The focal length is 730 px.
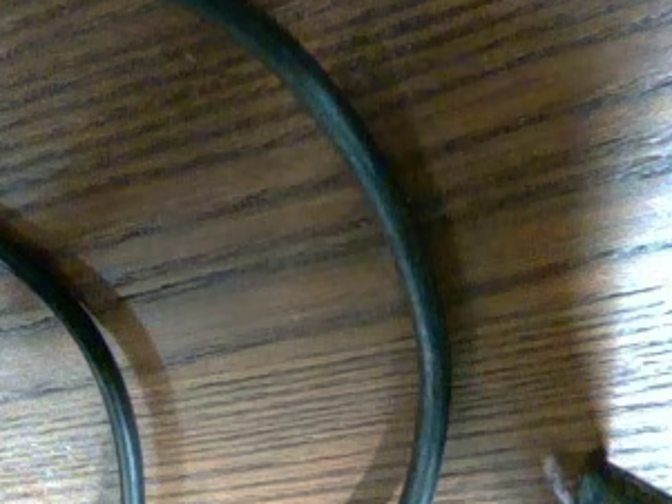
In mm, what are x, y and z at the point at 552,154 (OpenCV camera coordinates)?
(23, -11, 82)

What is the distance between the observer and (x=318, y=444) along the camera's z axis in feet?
0.34

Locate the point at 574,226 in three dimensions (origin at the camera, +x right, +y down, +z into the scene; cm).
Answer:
(2.6, -0.3, 8.6)

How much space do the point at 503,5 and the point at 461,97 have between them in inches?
0.40

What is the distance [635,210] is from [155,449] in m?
0.07

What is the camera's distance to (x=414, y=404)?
0.326 feet

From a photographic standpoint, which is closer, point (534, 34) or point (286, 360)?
point (534, 34)

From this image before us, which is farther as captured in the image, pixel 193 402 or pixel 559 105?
pixel 193 402

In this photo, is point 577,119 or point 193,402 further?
point 193,402

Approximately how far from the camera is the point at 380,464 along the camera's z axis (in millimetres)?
105

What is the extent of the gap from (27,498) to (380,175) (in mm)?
80

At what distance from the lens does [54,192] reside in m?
0.09

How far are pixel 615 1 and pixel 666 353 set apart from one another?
4.2 centimetres

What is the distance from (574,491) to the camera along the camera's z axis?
0.334ft

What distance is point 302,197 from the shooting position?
3.42 inches

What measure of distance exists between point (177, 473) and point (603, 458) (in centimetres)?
5.9

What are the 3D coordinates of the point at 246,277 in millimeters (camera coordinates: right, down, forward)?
(-12, 3, 92)

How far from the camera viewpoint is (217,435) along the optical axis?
0.10m

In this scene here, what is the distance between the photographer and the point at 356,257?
0.09 m

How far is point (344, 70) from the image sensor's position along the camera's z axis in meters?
0.08
